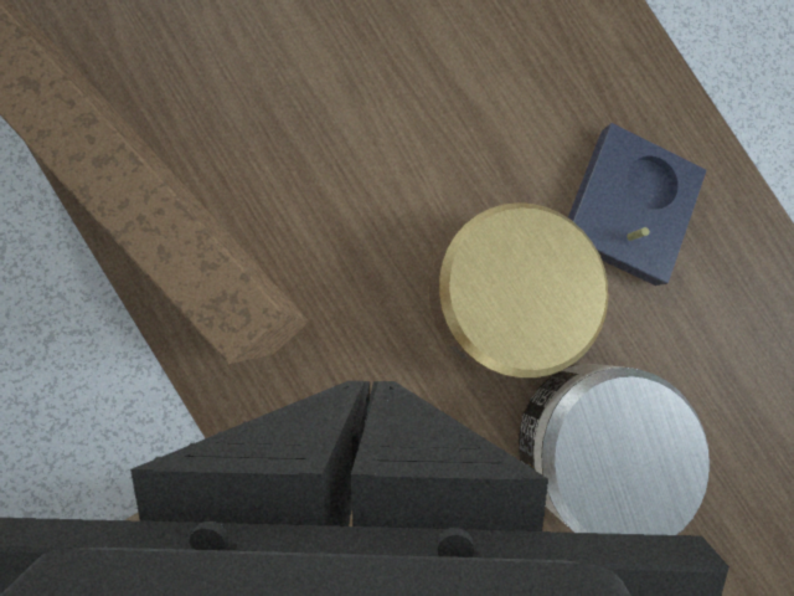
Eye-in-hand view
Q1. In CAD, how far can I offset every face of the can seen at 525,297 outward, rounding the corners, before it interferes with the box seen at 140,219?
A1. 0.064 meters.

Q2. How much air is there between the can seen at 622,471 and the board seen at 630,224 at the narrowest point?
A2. 0.056 meters.

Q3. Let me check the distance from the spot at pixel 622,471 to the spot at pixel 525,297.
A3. 0.091 meters.

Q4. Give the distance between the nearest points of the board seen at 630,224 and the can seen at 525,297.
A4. 0.005 meters.

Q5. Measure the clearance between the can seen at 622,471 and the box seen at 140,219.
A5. 0.124 meters.

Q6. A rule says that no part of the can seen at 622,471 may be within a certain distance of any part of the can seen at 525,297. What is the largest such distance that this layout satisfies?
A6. 0.009 meters.

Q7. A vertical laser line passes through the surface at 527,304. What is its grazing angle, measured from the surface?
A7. 90 degrees.

